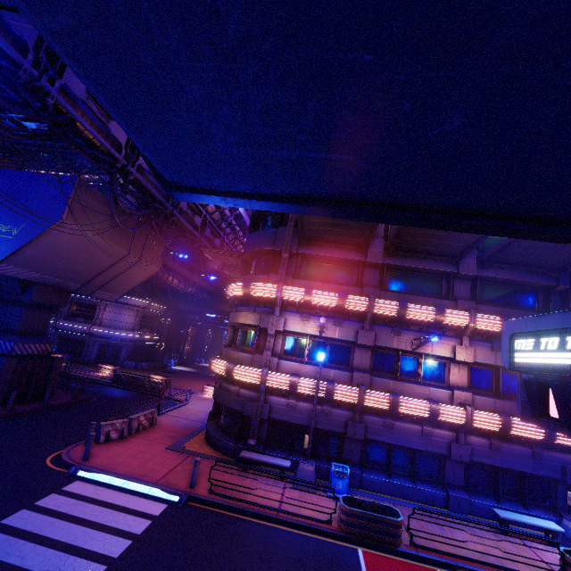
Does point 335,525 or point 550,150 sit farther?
point 335,525

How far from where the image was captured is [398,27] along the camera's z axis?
0.98 m

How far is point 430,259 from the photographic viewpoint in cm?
1622

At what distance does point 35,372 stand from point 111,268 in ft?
26.6

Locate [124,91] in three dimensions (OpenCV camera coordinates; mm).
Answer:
(-827, -996, 1466)

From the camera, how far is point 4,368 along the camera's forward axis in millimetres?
16656

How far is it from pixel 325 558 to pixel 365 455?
21.5ft

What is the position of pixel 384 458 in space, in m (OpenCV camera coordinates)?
(5.12, 8.97, 14.84)

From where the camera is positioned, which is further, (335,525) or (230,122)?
(335,525)

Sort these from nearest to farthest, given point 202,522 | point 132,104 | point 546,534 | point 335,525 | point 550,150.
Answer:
point 550,150, point 132,104, point 202,522, point 335,525, point 546,534

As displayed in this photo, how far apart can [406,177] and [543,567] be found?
1524cm

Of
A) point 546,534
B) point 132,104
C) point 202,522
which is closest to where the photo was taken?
point 132,104

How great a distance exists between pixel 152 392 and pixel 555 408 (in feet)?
94.1

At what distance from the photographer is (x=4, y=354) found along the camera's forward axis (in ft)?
57.1

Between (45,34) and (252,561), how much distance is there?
1175cm

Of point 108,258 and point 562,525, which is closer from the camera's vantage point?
point 562,525

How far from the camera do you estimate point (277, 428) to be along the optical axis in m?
15.7

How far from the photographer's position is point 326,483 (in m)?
14.0

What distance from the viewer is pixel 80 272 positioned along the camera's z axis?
19969 millimetres

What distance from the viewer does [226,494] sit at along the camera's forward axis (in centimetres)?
1145

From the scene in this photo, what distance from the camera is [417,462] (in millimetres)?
14625

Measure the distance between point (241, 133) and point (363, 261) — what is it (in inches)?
627

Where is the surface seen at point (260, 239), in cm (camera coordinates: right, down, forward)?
(-155, -291, 1806)
